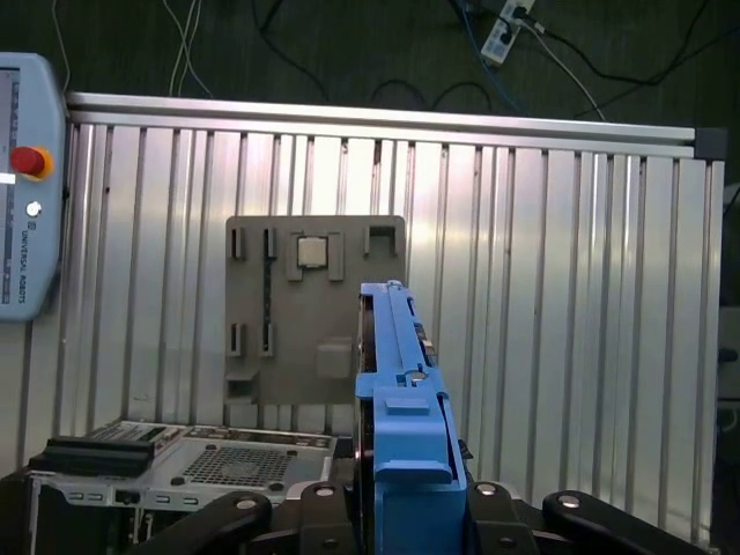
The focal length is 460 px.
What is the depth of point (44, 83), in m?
0.503
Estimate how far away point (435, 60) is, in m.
1.403
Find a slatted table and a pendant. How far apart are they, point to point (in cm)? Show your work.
Slatted table: at (555, 290), depth ≈ 54.3 cm
Pendant: at (29, 186), depth ≈ 50.2 cm
Offset in the image plane ≈ 60.8 cm
Depth offset = 54.3 - 50.2 = 4.1 cm
Total distance = √(offset in the image plane² + depth offset²) = √(60.8² + 4.1²) = 60.9 cm
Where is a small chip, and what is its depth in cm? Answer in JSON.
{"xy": [310, 250], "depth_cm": 52.3}
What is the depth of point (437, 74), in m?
1.404
